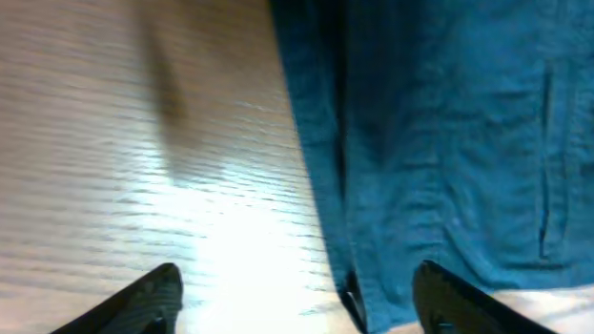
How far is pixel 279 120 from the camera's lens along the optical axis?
5.53 inches

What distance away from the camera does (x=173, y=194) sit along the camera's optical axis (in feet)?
0.466

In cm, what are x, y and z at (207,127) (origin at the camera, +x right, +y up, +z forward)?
(-3.9, 1.7, 13.5)

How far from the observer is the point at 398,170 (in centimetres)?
16.3

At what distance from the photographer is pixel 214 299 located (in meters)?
0.166

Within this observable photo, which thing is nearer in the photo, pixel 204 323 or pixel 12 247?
pixel 12 247

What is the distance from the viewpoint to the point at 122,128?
129 millimetres

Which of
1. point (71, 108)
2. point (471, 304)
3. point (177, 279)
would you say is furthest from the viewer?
point (71, 108)

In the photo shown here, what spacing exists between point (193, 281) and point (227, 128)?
82mm

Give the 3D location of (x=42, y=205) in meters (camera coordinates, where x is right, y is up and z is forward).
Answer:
(-0.110, -0.017, 0.132)

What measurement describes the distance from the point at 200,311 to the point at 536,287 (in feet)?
0.741

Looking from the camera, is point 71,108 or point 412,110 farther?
point 412,110

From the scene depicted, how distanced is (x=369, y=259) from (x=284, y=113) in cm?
9.7

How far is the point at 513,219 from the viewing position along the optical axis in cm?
19.0

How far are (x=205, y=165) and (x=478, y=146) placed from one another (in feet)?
0.474

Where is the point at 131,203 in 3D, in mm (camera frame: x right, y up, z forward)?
(-75, -17, 140)

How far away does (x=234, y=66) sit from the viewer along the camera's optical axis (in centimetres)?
12.9

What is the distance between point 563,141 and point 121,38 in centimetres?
23.2

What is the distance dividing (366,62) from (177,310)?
0.403 feet

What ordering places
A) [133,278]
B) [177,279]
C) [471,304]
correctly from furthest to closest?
[133,278]
[177,279]
[471,304]

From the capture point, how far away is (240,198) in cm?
14.9

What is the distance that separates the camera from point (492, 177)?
17.7 centimetres

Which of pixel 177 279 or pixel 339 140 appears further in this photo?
pixel 339 140
